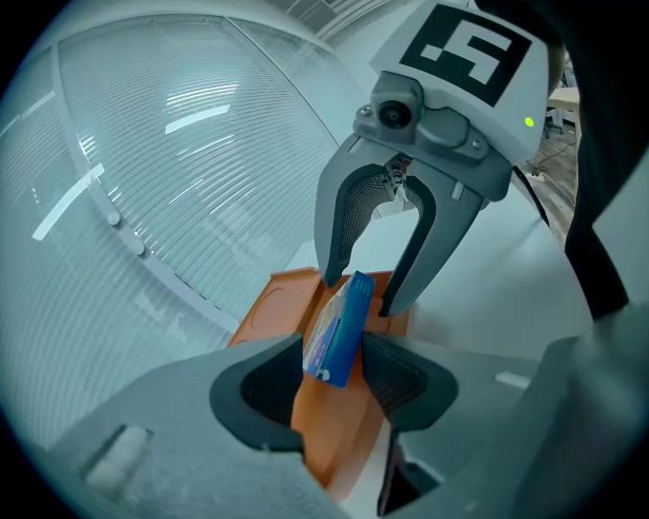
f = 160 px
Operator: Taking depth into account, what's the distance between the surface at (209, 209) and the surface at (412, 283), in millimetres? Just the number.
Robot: 500
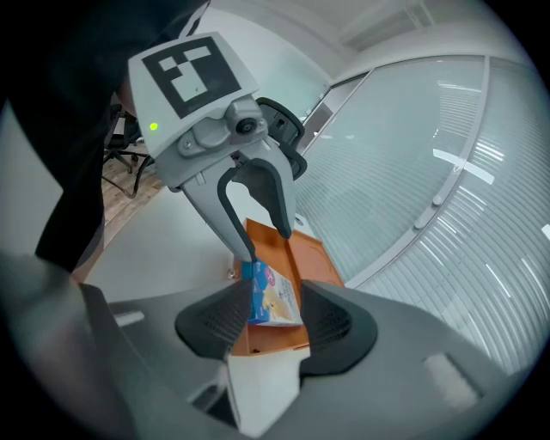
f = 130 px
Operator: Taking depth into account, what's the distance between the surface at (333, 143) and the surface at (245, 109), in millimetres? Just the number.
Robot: 1009
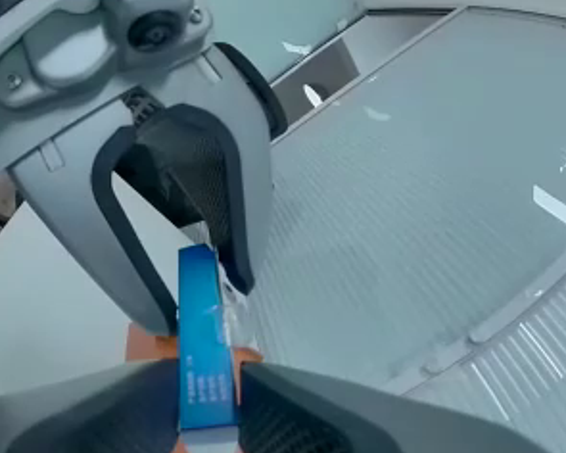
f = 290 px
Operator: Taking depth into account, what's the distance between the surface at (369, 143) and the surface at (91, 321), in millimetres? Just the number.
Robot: 994
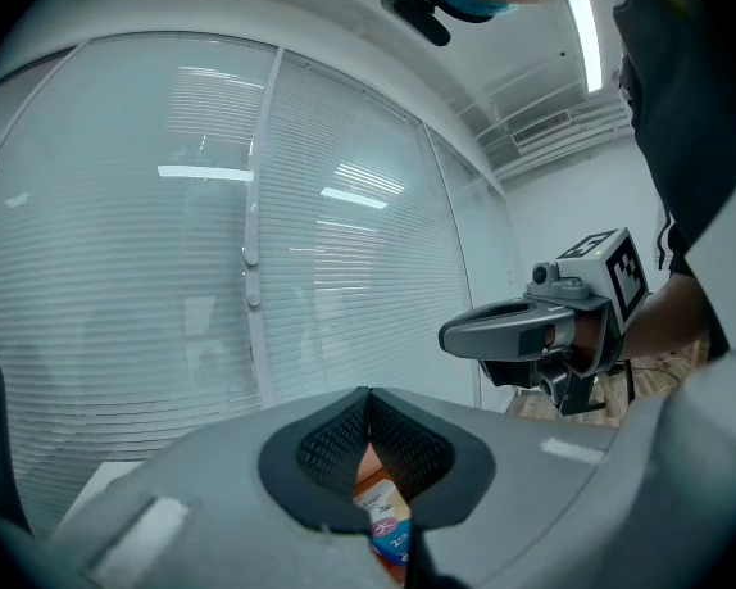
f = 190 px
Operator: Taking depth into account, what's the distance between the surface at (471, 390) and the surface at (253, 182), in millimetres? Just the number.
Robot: 1391
